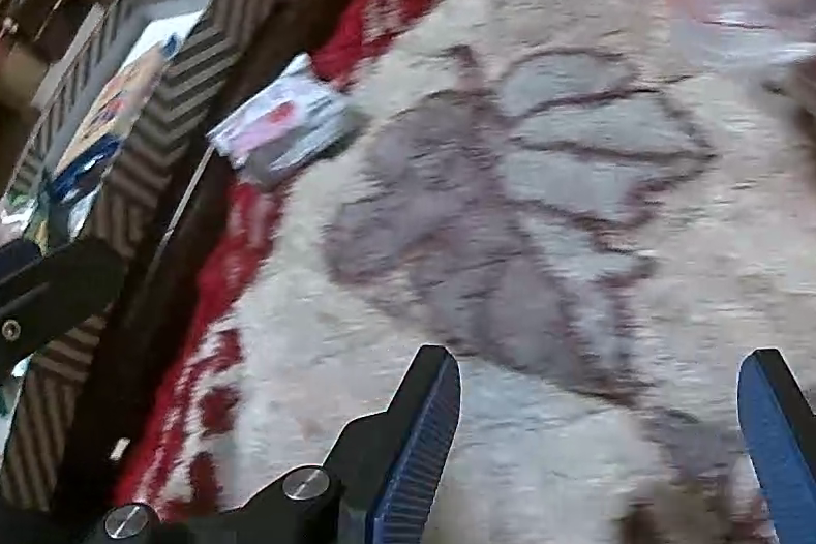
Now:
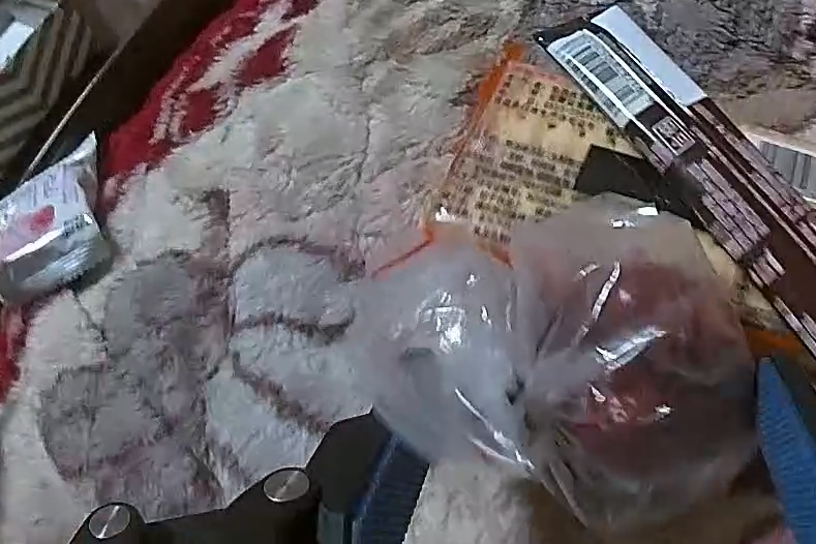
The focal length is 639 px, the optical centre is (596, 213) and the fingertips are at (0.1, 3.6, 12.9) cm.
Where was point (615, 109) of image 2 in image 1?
out of view
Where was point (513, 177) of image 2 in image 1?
out of view
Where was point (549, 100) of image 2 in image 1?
out of view
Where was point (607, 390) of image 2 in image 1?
out of view
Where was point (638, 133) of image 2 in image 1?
out of view
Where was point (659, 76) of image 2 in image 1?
out of view
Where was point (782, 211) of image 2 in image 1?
out of view
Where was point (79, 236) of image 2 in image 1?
[327, 111]
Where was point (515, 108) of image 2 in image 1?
out of view
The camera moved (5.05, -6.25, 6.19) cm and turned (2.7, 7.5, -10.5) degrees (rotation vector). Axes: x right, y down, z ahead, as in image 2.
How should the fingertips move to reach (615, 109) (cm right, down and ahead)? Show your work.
Match in image 1: out of view, so can't triangulate
Depth ≈ 15.1 cm
Right of the camera = (x − centre x) × depth / focal length = (615 − 596) × 15.1 / 639 = 0.4 cm
Down from the camera = (y − centre y) × depth / focal length = (109 − 213) × 15.1 / 639 = -2.5 cm
Offset = (right, down, depth) − fingertips = (0.4, -2.5, 15.1) − (0.1, 3.6, 12.9) = (0.3, -6.1, 2.2) cm
If I closed now, would that point be between the fingertips? no
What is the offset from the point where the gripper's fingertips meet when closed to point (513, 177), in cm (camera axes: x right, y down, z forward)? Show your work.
Match in image 1: out of view, so can't triangulate
Depth ≈ 15.2 cm
Right of the camera = (x − centre x) × depth / focal length = (513 − 596) × 15.2 / 639 = -2.0 cm
Down from the camera = (y − centre y) × depth / focal length = (177 − 213) × 15.2 / 639 = -0.9 cm
Offset = (right, down, depth) − fingertips = (-2.0, -0.9, 15.2) − (0.1, 3.6, 12.9) = (-2.1, -4.5, 2.3) cm
If I closed now, would that point be between the fingertips? no
